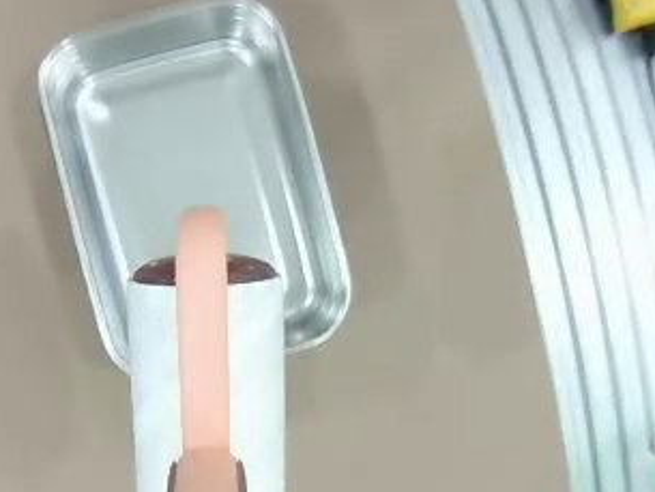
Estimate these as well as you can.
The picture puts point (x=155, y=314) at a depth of 18.1 centimetres.
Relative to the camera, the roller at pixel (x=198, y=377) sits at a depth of 16.0 centimetres.
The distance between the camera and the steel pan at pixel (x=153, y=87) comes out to 43.1 centimetres.
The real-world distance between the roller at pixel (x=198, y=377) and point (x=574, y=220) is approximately 52.2 centimetres.
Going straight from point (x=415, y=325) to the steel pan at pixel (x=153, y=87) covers 20.2 centimetres.
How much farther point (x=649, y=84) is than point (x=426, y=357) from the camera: 18.8 centimetres.
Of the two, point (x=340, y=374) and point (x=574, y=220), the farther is point (x=574, y=220).
